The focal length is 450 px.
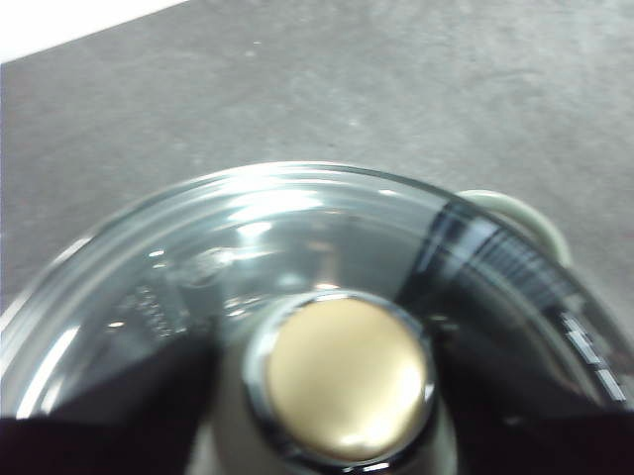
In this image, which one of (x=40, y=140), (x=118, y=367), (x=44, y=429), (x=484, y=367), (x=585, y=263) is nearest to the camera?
(x=44, y=429)

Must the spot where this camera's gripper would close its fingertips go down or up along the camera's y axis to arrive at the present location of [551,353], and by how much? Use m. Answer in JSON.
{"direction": "down", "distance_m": 0.020}

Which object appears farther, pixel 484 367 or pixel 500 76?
pixel 500 76

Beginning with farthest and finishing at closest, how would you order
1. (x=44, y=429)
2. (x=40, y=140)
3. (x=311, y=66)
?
(x=311, y=66) → (x=40, y=140) → (x=44, y=429)

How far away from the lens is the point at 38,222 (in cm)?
35.0

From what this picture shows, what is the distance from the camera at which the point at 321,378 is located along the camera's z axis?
0.354 ft

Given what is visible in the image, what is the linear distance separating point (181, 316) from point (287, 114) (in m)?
0.296

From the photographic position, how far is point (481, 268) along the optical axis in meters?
0.194

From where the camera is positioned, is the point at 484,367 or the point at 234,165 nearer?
the point at 484,367

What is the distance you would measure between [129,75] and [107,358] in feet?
1.221

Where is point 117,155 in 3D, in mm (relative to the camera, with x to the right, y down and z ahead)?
(-180, -72, 394)

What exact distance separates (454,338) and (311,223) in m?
0.107

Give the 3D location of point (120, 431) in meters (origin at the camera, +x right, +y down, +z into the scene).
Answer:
(-0.035, 0.034, 0.078)

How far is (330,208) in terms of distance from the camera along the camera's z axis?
0.681 ft

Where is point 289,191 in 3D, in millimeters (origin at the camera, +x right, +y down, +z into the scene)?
(-16, -22, 208)

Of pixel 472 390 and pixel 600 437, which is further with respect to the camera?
pixel 472 390

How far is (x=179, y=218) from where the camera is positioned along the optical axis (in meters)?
0.195

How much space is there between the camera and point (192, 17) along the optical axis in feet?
1.741

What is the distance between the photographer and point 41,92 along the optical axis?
17.19 inches

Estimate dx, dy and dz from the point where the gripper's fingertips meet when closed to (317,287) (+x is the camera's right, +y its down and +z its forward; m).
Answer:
(-0.003, -0.004, 0.073)

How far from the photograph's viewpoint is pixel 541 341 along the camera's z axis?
18.4cm

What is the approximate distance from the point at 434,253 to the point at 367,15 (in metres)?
0.459

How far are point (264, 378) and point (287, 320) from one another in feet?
0.052

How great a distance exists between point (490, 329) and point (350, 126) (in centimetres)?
29.5

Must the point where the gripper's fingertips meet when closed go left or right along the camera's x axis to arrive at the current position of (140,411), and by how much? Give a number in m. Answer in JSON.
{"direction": "left", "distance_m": 0.034}

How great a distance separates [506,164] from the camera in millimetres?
425

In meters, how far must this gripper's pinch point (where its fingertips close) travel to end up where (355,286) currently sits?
0.076
